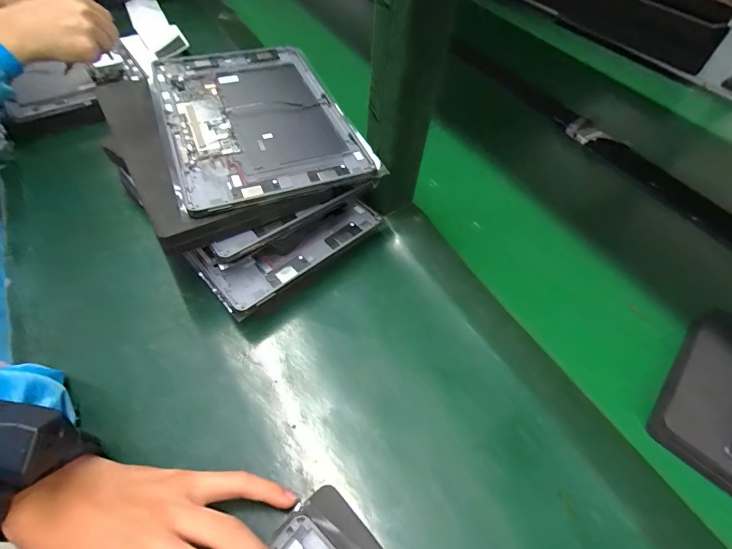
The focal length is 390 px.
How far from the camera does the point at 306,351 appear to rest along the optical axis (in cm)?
33.1

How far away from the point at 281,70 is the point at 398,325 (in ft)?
1.07

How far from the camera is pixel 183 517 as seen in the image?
209 mm

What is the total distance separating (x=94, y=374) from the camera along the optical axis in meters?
0.33

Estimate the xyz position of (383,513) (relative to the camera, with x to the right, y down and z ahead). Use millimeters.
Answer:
(12, 163, 262)

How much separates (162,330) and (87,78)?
39.8cm

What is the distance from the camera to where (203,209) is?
0.31 meters

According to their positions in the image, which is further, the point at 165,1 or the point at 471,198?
the point at 165,1

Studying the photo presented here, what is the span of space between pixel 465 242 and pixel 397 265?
176 mm

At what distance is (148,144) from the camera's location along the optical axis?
0.36 m

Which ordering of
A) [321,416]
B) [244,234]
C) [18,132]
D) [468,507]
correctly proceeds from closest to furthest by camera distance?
[468,507] < [321,416] < [244,234] < [18,132]

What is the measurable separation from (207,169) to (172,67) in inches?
6.90

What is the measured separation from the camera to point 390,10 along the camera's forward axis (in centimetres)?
28.4

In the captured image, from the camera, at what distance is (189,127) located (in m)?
0.37

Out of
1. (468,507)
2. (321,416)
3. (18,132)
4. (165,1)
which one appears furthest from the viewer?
(165,1)

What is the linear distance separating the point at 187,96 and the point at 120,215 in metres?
0.15

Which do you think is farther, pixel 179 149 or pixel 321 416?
pixel 179 149

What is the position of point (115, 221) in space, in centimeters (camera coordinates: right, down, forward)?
(-26.6, -5.7, 41.1)

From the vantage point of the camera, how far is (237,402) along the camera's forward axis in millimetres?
305

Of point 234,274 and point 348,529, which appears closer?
point 348,529

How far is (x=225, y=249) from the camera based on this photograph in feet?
1.05

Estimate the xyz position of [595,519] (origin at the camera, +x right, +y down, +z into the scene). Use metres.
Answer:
(0.158, 0.169, 0.266)

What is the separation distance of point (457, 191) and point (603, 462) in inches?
12.80
